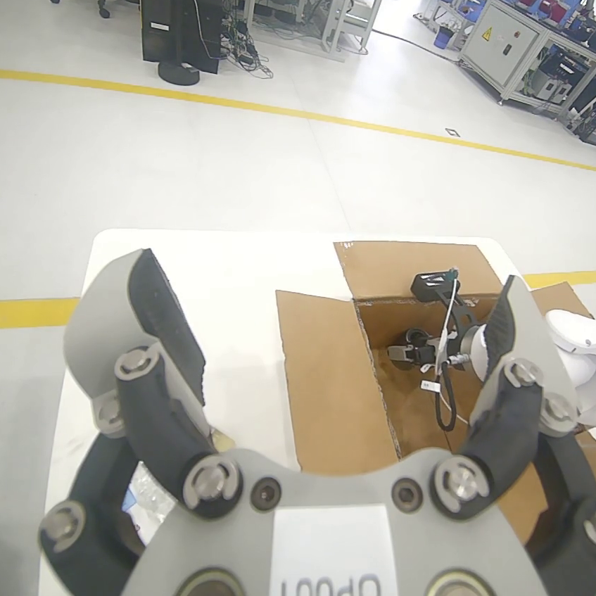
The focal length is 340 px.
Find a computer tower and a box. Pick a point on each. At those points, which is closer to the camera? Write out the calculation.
Computer tower: pixel (181, 18), depth ≈ 200.0 cm
Box: pixel (362, 413), depth ≈ 36.2 cm
Comparison: 36.2 < 200.0
Closer: box
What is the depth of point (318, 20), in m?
3.567
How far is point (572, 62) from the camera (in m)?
4.146
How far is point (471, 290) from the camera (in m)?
0.551
